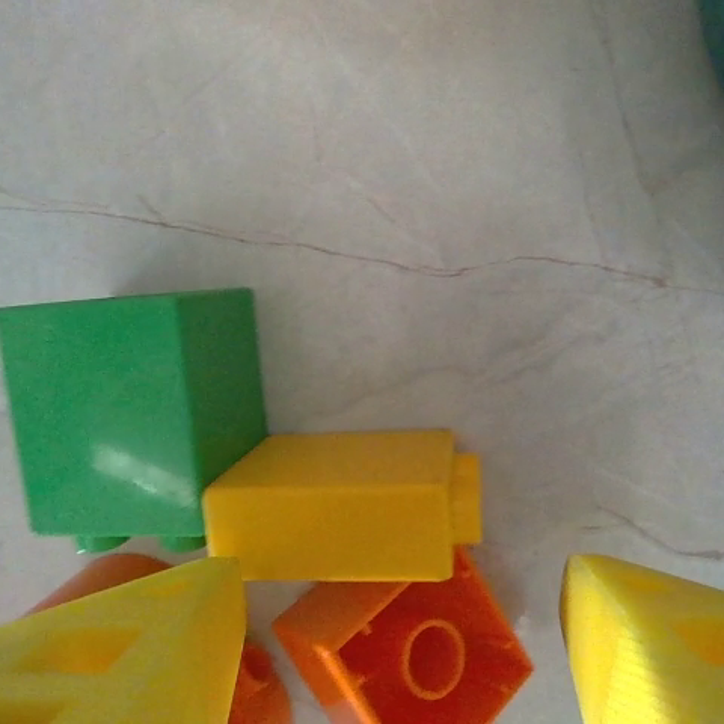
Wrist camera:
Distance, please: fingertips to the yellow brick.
From the fingertips, the distance to the yellow brick comes to 1.7cm.
